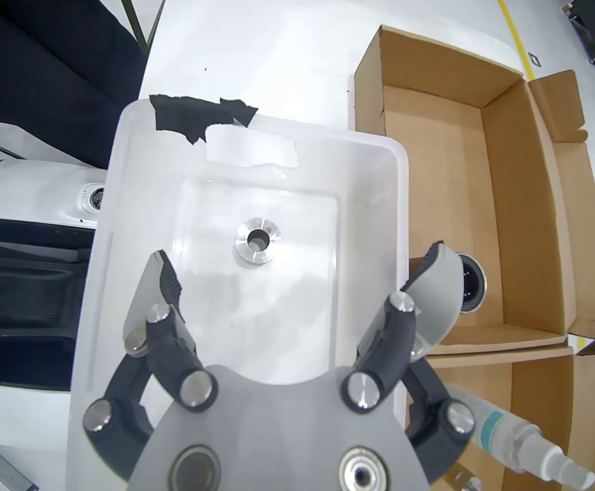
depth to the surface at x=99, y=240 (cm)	12.3
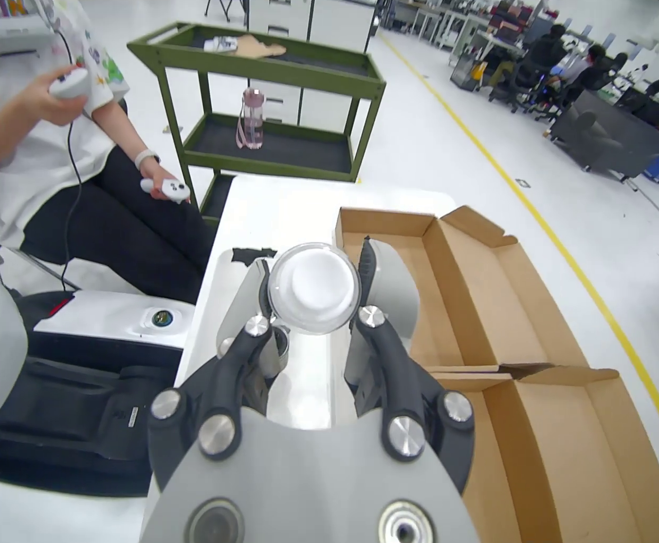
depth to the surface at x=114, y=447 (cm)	53.3
